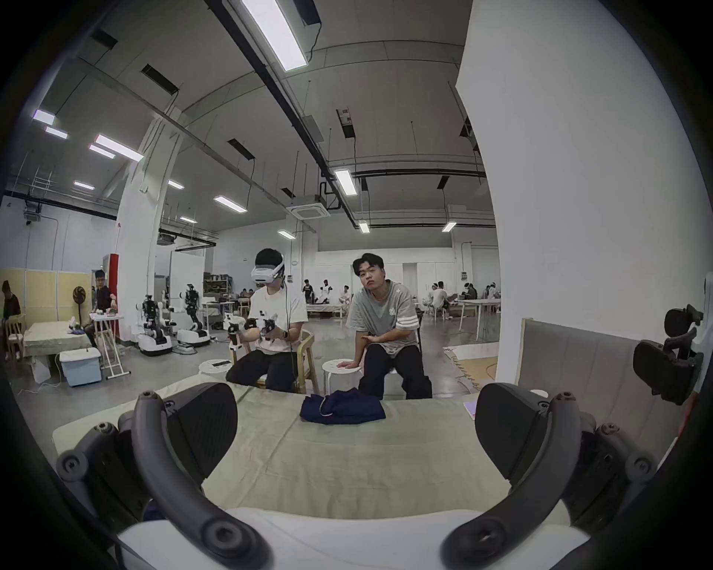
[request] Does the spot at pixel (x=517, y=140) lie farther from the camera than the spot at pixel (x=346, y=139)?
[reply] no
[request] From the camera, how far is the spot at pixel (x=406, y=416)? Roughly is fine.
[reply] The camera is 78 centimeters from the spot at pixel (x=406, y=416).
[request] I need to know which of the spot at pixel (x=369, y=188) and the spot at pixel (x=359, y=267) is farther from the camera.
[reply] I think the spot at pixel (x=369, y=188).
